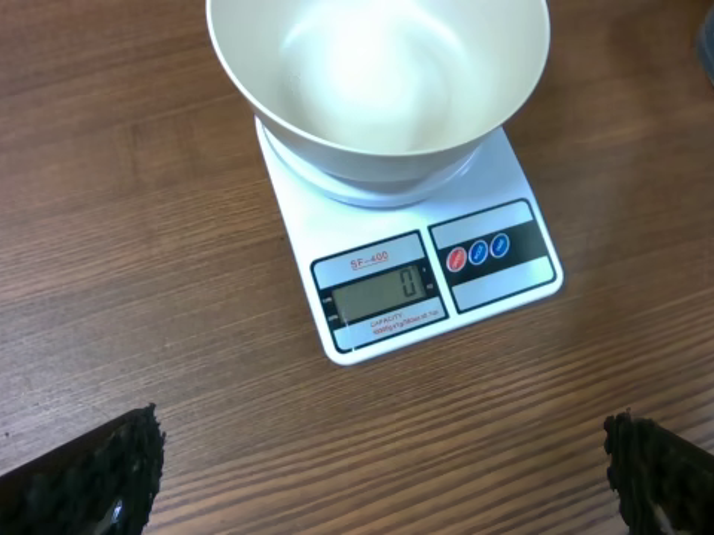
How far does the arm still need to advance before the fingertips are even with the scale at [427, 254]? Round it.
About 19 centimetres along the axis.
How far must the arm move sideways so the gripper is aligned with the white bowl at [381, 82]? Round it.
For the white bowl: 1 centimetre to the left.
What's the camera's distance to the white bowl? Round it.
29 centimetres.
How far across, left or right, is the scale from the jaws? Round it.
Probably 2 centimetres to the right.
What's the image-vertical offset of the white bowl from the gripper's line in the wrist camera? Round it.
4 centimetres up.
